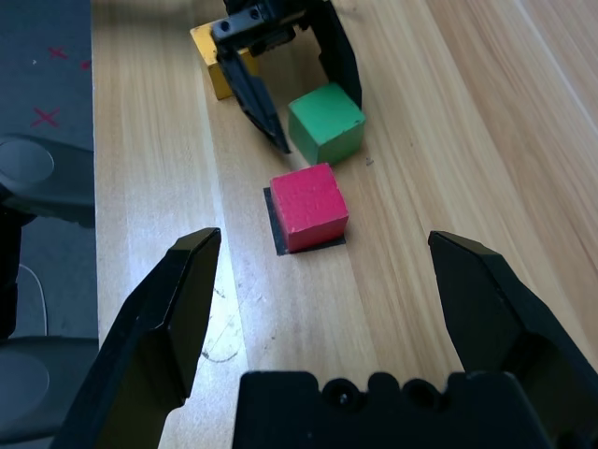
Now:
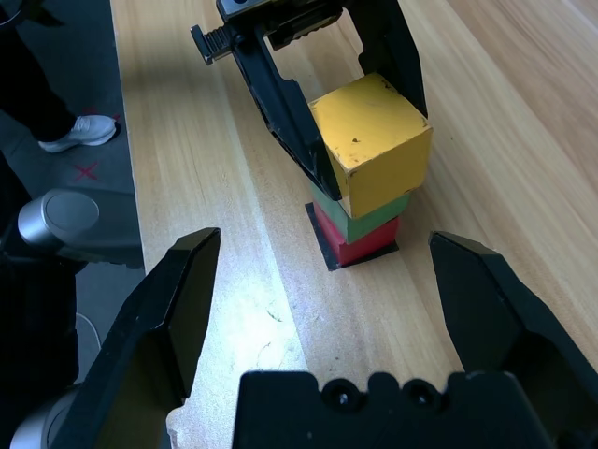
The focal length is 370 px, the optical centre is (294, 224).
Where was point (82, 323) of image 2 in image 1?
[26, 275]
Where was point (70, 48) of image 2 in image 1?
out of view
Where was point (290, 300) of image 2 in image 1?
[236, 279]
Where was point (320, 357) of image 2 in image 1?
[258, 335]
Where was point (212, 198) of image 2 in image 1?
[173, 170]
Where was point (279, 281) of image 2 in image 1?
[229, 259]
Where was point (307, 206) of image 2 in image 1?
[265, 190]
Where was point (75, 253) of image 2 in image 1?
[23, 205]
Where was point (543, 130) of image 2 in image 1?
[493, 149]
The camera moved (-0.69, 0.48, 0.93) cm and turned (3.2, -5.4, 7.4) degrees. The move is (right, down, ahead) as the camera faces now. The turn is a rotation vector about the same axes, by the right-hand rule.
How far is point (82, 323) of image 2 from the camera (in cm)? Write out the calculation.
In image 1: (26, 275)
Lens distortion: small
With the camera's turn undone = (26, 275) rotated by (-3.2, 5.4, -7.4) degrees = (83, 323)
Disparity in x = 83 - 82 = 1 px, too small to triangulate
Depth by eye: about 106.0 cm
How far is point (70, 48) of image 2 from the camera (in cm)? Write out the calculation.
In image 1: out of view, so can't triangulate
Depth by eye: about 155.9 cm
